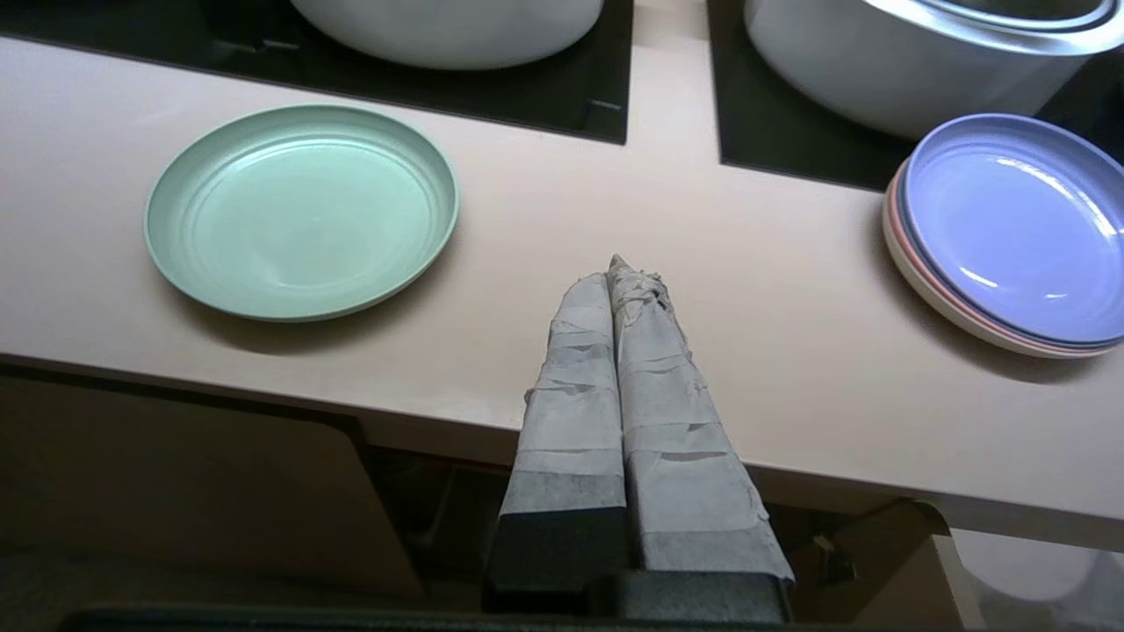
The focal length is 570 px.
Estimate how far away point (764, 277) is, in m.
0.416
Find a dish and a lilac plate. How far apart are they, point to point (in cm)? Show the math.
Dish: pixel (302, 211), depth ~ 39.1 cm
Lilac plate: pixel (1010, 228), depth ~ 42.9 cm
Offset across the image ~ 52.4 cm
Depth offset = 42.9 - 39.1 = 3.8 cm
Distance = sqrt(offset across the image**2 + depth offset**2) = sqrt(52.4**2 + 3.8**2) = 52.5 cm
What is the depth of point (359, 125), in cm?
41.9
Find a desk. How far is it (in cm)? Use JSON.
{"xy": [702, 290], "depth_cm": 40.2}
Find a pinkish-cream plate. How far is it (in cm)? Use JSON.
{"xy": [913, 271], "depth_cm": 40.1}
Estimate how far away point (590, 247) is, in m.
0.411
